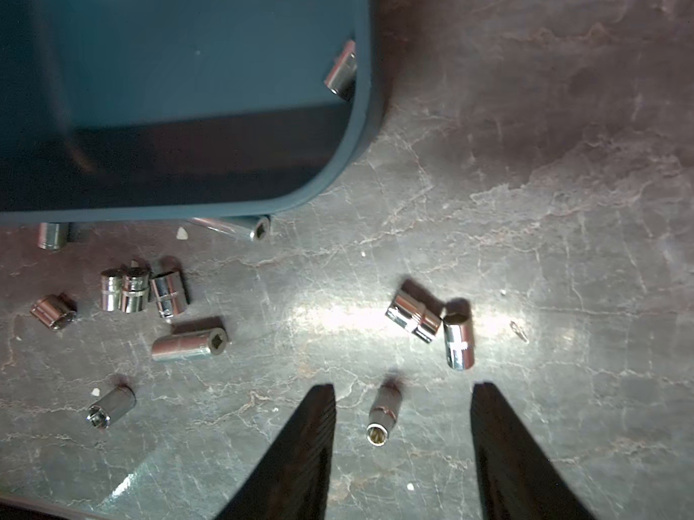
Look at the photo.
Query: A hand reaching in from which edge of the photo is more likely to knock the dark teal storage box @ <133, 46>, right or left?
Result: Left.
Query: If the gripper is at the image centre, which way, left or right, must it move in the image to get away from the dark teal storage box @ <133, 46>?
Result: Right.
